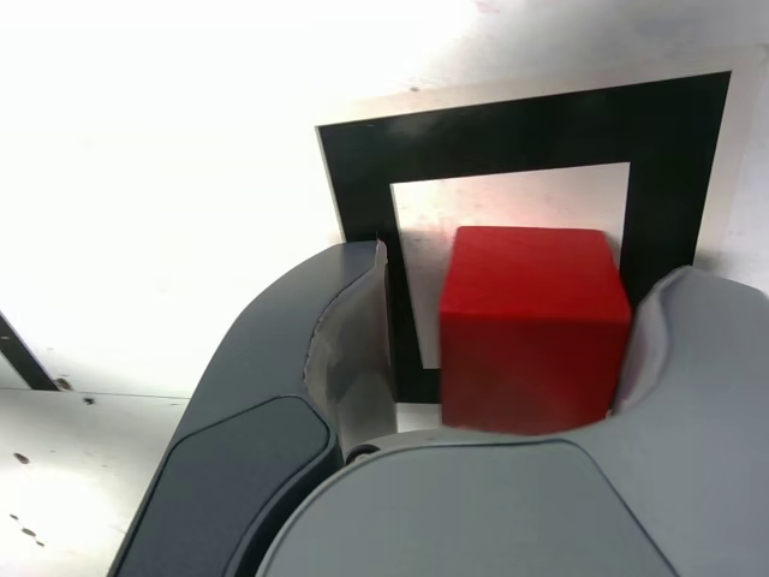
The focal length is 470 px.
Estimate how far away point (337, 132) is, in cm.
12.7
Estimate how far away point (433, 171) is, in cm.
12.7
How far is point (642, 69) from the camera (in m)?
0.104
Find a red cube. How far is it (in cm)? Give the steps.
Location: (535, 309)
Edges: (440, 331), (627, 331)
Apparent span = 627 - 440 = 187 px
Real span ≈ 3.8 cm
Depth = focal length * real span / apparent span = 470 * 3.8 / 187 = 9.6 cm
